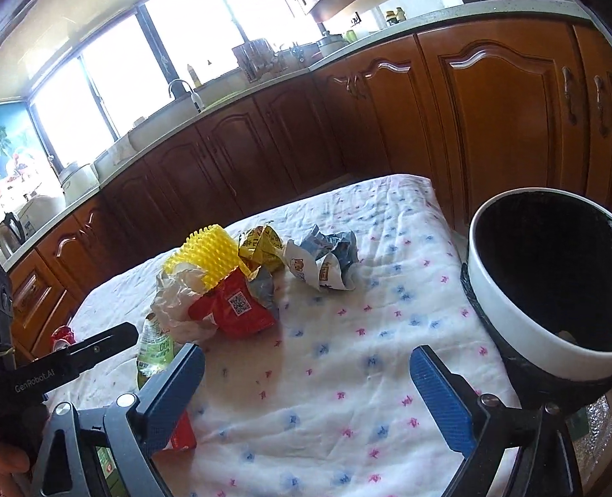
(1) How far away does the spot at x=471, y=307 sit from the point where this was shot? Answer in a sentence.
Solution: The camera sees the spot at x=471, y=307 at a depth of 152 millimeters.
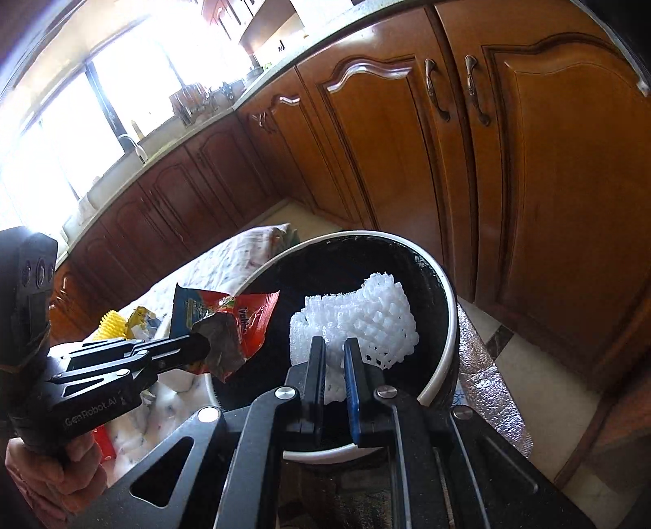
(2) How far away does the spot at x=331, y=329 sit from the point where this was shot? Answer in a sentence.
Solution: The camera sees the spot at x=331, y=329 at a depth of 130 millimeters.
